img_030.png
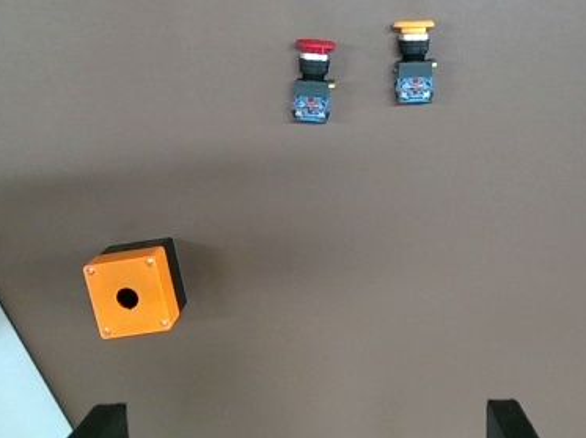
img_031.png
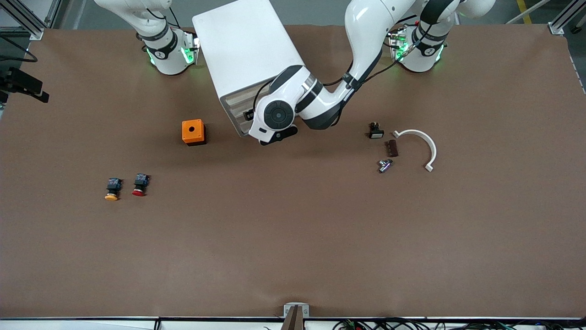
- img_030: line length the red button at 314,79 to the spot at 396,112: 8.9cm
